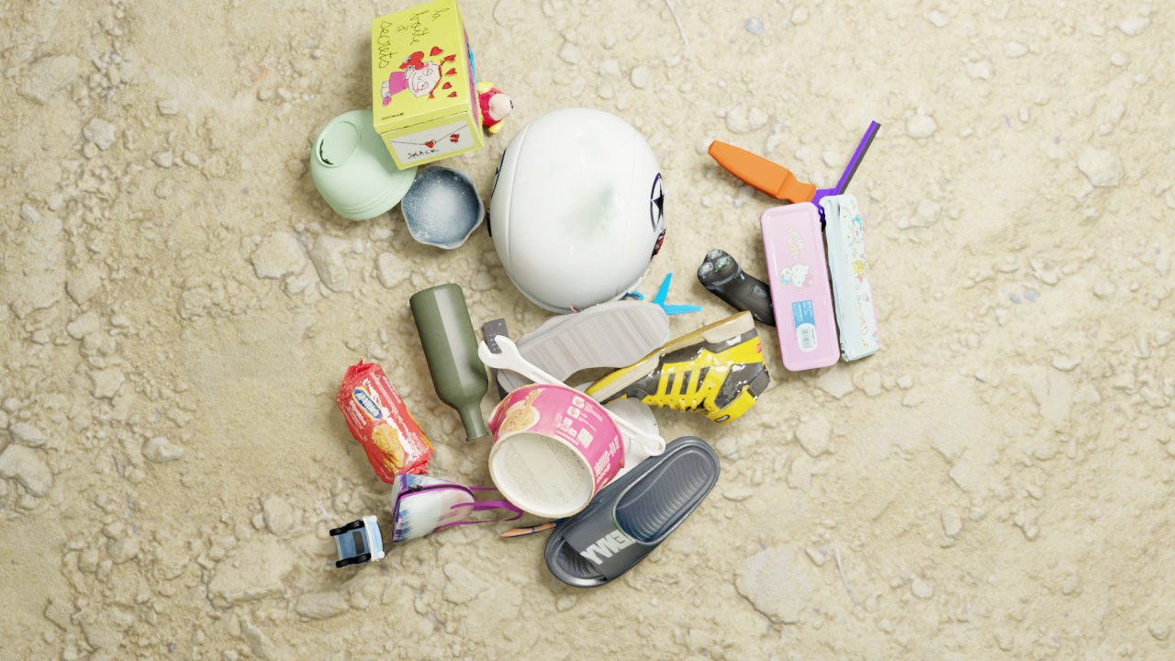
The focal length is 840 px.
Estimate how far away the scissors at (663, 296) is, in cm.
110.6
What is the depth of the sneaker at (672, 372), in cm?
109.2
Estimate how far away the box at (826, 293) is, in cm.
108.0
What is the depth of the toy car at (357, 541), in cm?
109.7
